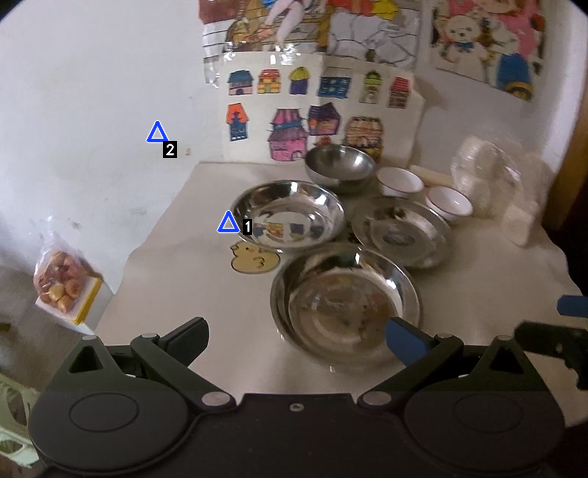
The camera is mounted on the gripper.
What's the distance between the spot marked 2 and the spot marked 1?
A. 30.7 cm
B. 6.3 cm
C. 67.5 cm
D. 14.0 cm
A. 30.7 cm
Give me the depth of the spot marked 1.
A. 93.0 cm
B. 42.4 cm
B. 42.4 cm
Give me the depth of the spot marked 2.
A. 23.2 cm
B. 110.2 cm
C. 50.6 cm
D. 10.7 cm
C. 50.6 cm
